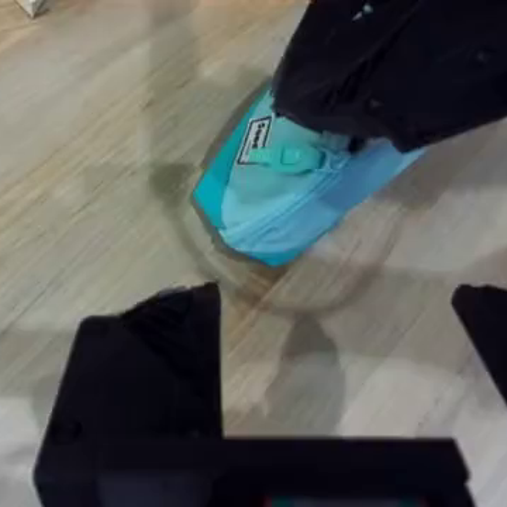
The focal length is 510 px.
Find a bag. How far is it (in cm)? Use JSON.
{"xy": [283, 199], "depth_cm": 27.5}
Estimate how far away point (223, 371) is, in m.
0.32
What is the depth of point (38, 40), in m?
0.33
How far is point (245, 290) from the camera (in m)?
0.33
